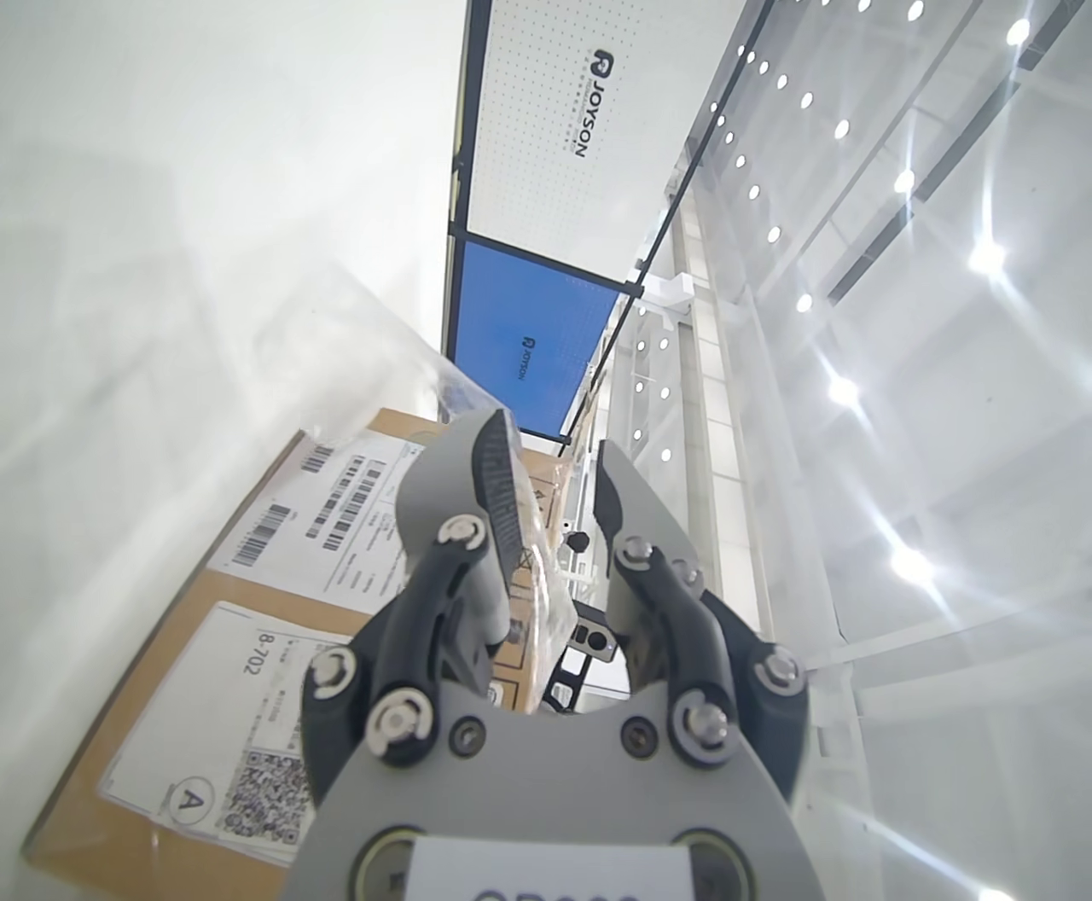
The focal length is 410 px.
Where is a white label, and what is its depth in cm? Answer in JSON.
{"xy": [320, 533], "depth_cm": 19.6}
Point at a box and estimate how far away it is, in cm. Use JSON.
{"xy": [244, 864], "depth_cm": 11.7}
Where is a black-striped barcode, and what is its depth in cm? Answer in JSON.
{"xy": [259, 536], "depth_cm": 18.7}
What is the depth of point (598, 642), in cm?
36.9
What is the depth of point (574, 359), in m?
2.79
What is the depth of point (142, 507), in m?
0.14
